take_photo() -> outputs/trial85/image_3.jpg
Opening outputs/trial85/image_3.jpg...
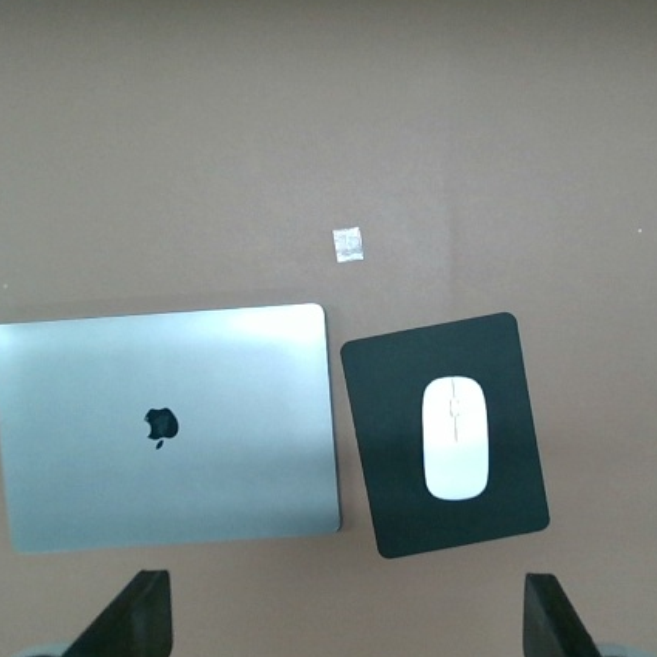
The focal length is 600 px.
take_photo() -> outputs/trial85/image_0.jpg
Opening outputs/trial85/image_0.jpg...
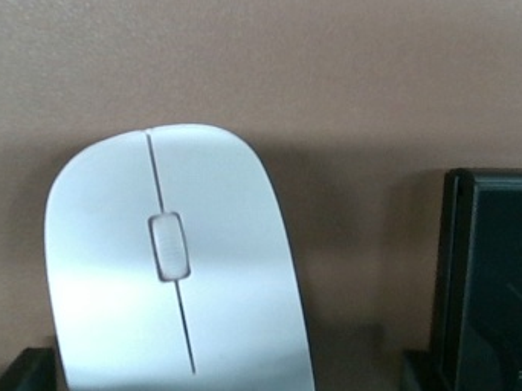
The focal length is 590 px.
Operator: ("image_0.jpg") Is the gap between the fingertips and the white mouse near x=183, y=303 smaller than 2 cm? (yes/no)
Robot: no
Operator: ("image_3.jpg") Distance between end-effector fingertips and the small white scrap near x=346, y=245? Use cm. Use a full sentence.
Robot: The distance separating the small white scrap near x=346, y=245 from the fingertips is 41.4 cm.
